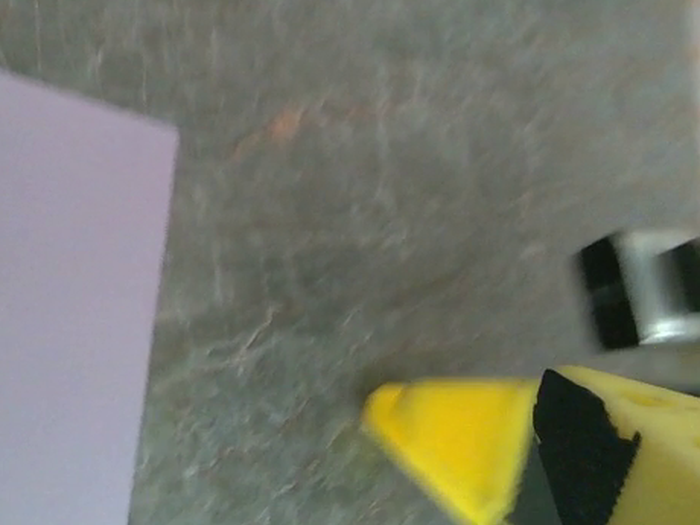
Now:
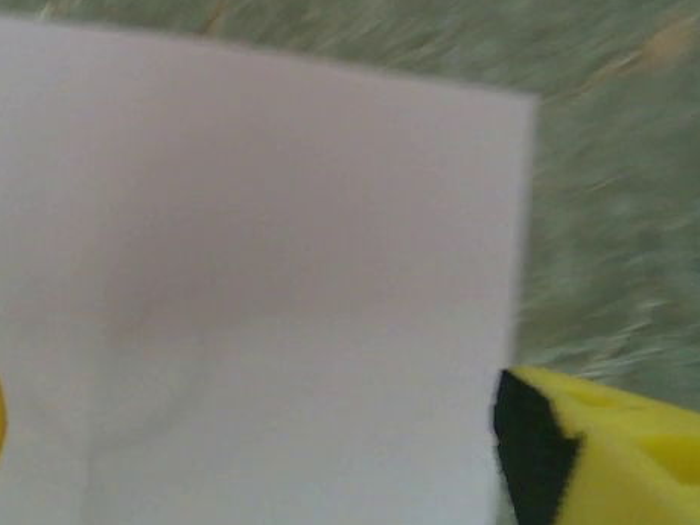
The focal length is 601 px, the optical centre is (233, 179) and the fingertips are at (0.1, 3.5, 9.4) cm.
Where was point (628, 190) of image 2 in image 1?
[259, 226]
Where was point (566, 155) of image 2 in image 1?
[223, 200]
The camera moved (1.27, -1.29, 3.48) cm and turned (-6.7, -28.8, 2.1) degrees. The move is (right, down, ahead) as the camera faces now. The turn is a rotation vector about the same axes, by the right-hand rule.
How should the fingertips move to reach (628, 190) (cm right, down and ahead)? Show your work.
Match in image 1: (259, 226)
Lens distortion: small
With the camera's turn undone = (259, 226) rotated by (6.7, 28.8, -2.1) degrees = (599, 149)
Shift in y = 149 - 190 = -41 px
Pixels from centre = 149 - 179 = -30 px
Depth = (focal length * move down - pixels from centre * move ahead) / shift = (601 * (-1.29) - (-30) * 3.48) / (-41) = (-775.29 - (-104.4)) / (-41) = -670.89 / (-41) = 16.4 cm
Right of the camera = (x - centre x) * depth / focal length = (628 - 233) * 16.4 / 601 = 10.8 cm
Down from the camera = (y - centre y) * depth / focal length = (190 - 179) * 16.4 / 601 = 0.3 cm
From the fingertips = (right, down, depth) - fingertips = (10.8, 0.3, 16.4) - (0.1, 3.5, 9.4) = (10.7, -3.2, 7.0) cm
Would closing now pinch that exact spot? no
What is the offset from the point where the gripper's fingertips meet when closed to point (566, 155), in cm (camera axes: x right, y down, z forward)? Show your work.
Match in image 1: (223, 200)
Lens distortion: small
With the camera's turn undone = (223, 200) rotated by (6.7, 28.8, -2.1) degrees = (551, 120)
Shift in y = 120 - 155 = -35 px
Pixels from centre = 120 - 179 = -59 px
Depth = (focal length * move down - pixels from centre * move ahead) / shift = (601 * (-1.29) - (-59) * 3.48) / (-35) = (-775.29 - (-205.32)) / (-35) = -569.97 / (-35) = 16.3 cm
Right of the camera = (x - centre x) * depth / focal length = (566 - 233) * 16.3 / 601 = 9.0 cm
Down from the camera = (y - centre y) * depth / focal length = (155 - 179) * 16.3 / 601 = -0.7 cm
From the fingertips = (right, down, depth) - fingertips = (9.0, -0.7, 16.3) - (0.1, 3.5, 9.4) = (8.9, -4.2, 6.9) cm
Would closing now pinch that exact spot? no
